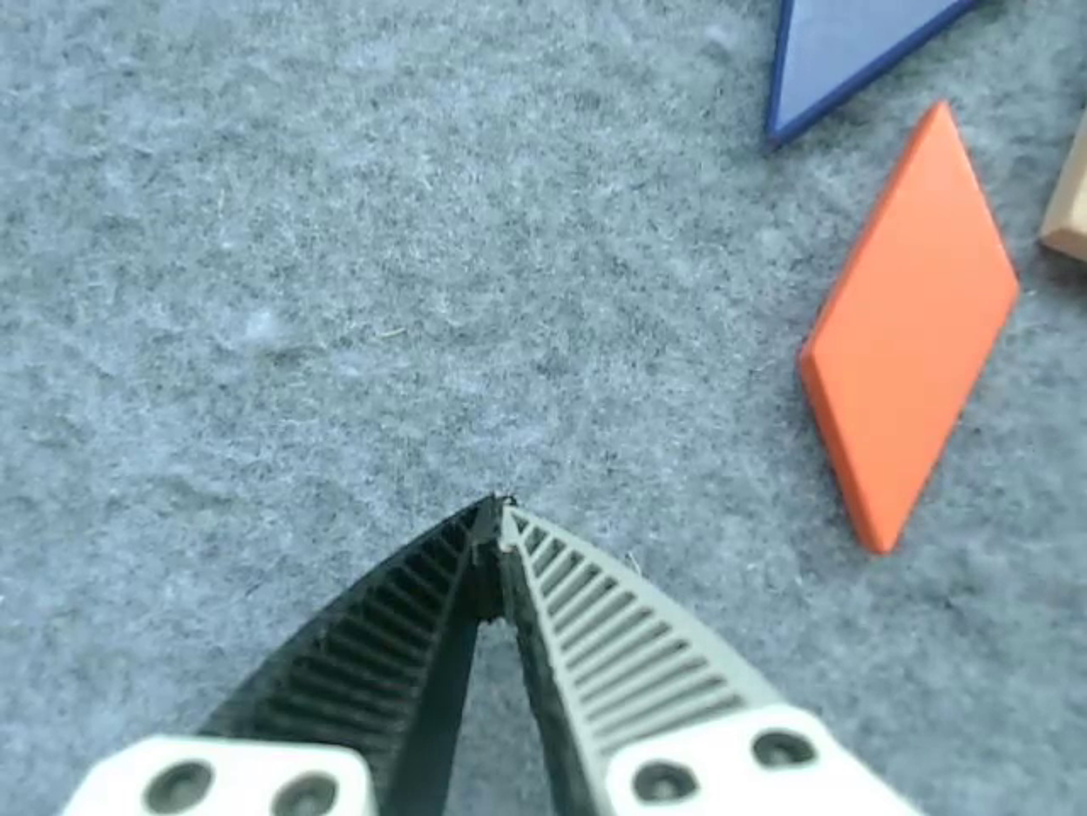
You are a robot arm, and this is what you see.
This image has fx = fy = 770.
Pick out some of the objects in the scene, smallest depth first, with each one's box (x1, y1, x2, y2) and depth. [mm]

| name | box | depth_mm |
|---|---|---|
| orange diamond block | [800, 102, 1019, 554] | 124 |
| beige wooden block | [1041, 116, 1087, 262] | 125 |
| blue block | [768, 0, 980, 144] | 128 |

